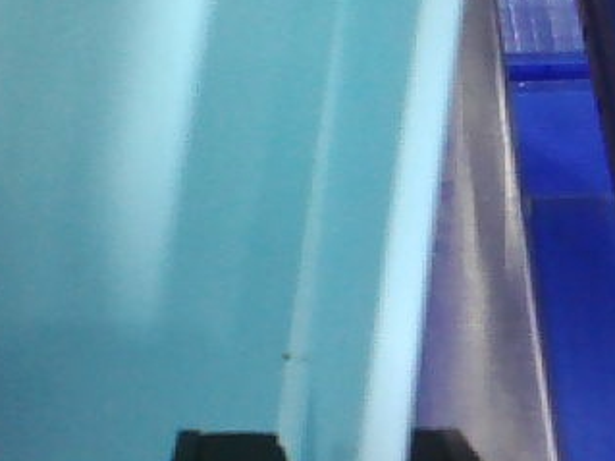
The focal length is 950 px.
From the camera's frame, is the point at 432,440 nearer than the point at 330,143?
Yes

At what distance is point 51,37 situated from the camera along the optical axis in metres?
0.210

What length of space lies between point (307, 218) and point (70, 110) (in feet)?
0.193

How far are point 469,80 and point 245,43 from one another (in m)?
0.113

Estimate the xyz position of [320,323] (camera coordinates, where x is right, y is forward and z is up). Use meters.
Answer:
(0.002, 0.161, -0.016)

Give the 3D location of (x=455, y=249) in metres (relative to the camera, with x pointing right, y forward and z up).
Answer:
(0.044, 0.279, -0.006)

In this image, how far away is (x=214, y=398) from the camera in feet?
0.621

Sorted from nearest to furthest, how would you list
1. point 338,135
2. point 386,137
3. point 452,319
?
point 386,137, point 338,135, point 452,319

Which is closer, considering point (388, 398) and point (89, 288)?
point (388, 398)

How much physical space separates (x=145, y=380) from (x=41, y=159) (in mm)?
53

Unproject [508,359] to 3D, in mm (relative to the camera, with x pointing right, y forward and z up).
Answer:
(55, 259, -35)

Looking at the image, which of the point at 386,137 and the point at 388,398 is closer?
the point at 388,398

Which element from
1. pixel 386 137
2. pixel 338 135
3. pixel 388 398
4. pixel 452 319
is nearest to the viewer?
pixel 388 398

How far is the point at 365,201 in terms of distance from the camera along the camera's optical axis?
13.5 cm

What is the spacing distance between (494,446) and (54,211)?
0.128m

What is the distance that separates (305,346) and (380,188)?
0.060 m

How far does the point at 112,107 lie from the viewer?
0.679 ft

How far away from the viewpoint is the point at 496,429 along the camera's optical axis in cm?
25.1

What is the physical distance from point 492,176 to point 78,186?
0.444ft

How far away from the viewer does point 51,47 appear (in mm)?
210

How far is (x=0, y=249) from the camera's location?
199 mm

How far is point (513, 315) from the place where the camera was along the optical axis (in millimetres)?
264

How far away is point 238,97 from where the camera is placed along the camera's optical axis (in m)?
0.205
